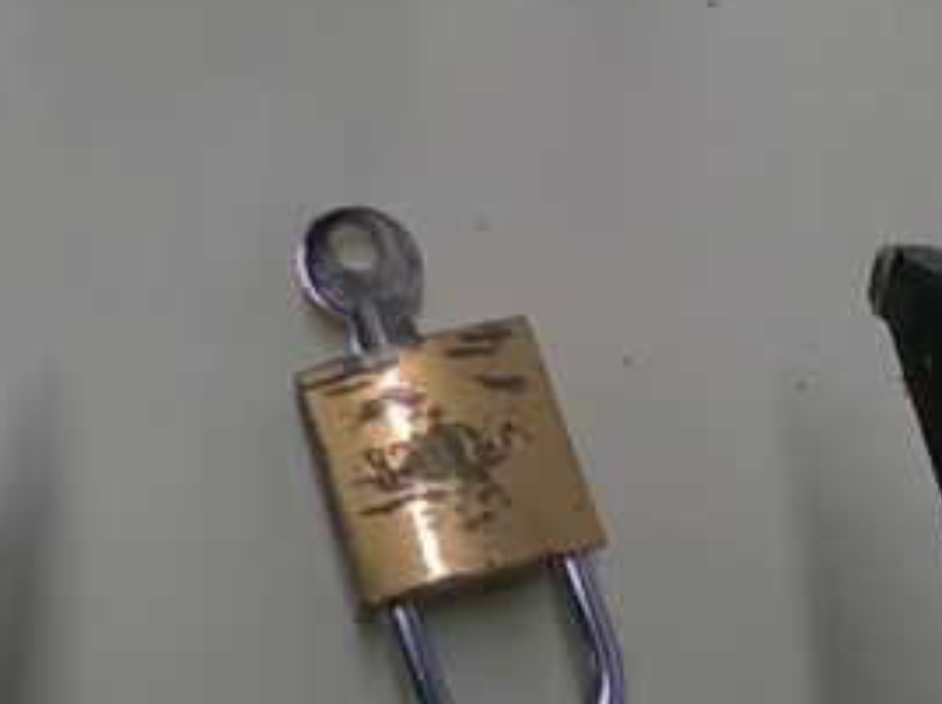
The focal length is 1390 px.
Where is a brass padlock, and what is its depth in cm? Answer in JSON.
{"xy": [439, 429], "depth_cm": 12.8}
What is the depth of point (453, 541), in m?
0.123
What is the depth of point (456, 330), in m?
0.133
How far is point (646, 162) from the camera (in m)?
0.149
